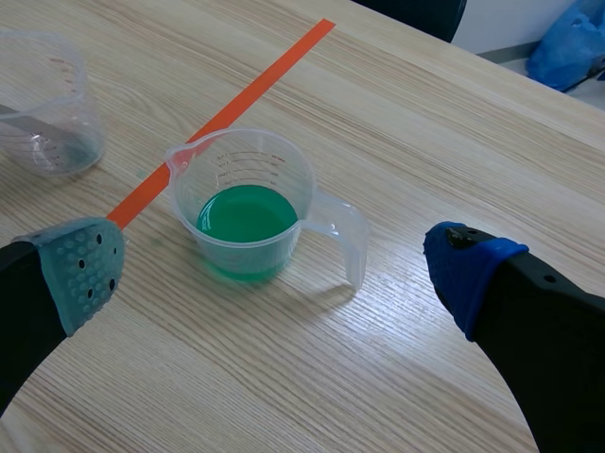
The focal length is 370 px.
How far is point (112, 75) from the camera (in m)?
0.39
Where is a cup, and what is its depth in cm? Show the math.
Location: (230, 158)
Edges: (261, 275), (272, 133)
Span in the image = sqrt((272 - 261)**2 + (275 - 133)**2) = 142 px
Physical span ~ 10.4 cm
Distance = focal length * physical span / span in the image = 370 * 10.4 / 142 = 27.1 cm
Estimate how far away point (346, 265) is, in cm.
30.5
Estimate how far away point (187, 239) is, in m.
0.30
